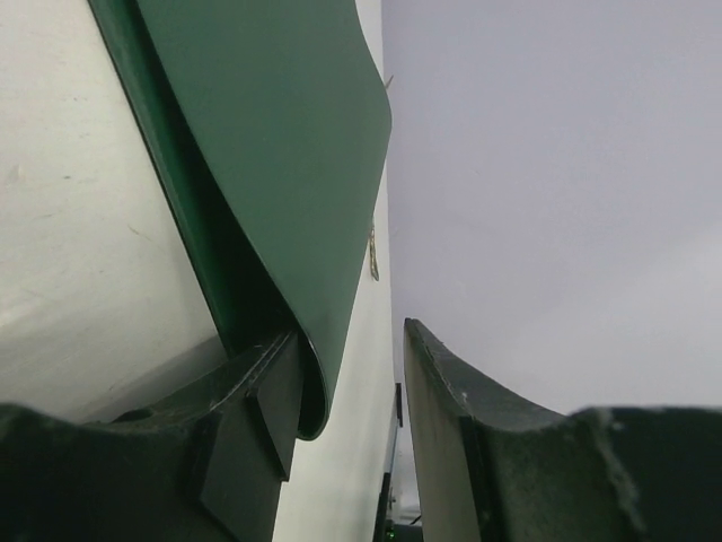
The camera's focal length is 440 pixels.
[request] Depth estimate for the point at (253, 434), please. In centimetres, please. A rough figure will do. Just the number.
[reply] 8
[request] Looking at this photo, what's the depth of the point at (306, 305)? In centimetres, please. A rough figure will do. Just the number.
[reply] 16
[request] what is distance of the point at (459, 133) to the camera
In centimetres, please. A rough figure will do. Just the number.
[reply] 66
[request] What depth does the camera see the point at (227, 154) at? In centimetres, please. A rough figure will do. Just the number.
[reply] 12
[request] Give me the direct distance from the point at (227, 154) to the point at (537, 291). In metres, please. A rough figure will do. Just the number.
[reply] 0.69
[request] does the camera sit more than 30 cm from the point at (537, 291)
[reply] yes
